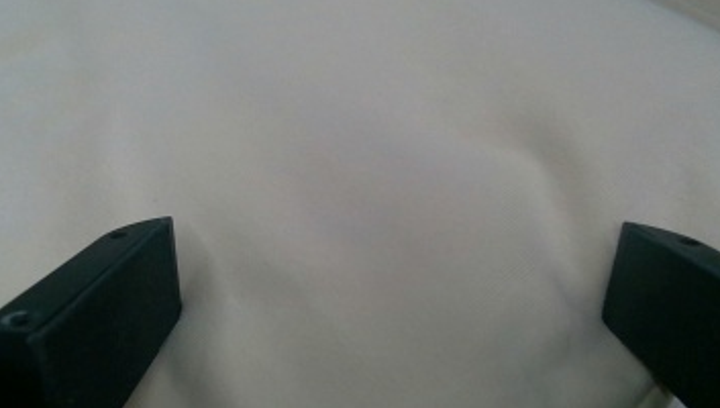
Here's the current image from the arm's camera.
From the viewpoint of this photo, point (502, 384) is 9.3 centimetres away.
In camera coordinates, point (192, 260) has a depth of 9.0 centimetres.
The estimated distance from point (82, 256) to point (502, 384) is 8.4 centimetres.
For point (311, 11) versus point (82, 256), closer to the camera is point (82, 256).
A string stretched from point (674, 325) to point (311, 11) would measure 13.0 centimetres.
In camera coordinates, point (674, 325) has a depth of 7.4 centimetres.
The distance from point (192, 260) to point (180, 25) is 9.0 centimetres.
